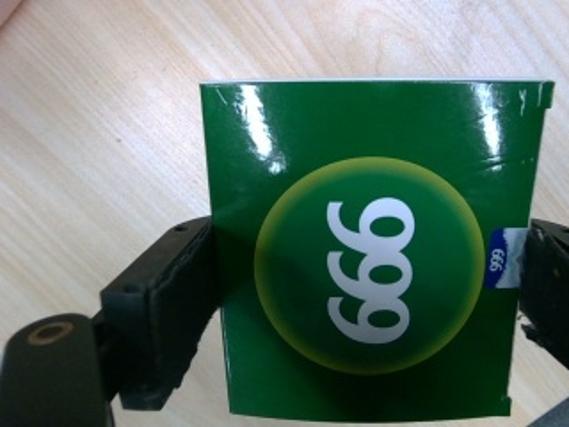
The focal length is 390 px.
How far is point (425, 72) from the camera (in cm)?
17.6
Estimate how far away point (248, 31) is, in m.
0.171
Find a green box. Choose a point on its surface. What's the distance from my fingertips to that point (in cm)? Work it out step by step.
Where the fingertips would meet: at (362, 243), depth ≈ 11.2 cm
Green box: at (372, 173), depth ≈ 8.5 cm
Ahead = object depth - fingertip depth = 8.5 - 11.2 = -2.7 cm
Right of the fingertips ≈ 0.0 cm
Down from the fingertips ≈ -1.7 cm
Distance = √(ahead² + right² + down²) = √((-2.7)² + 0.0² + (-1.7)²) = 3.2 cm
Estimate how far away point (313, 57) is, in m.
0.174
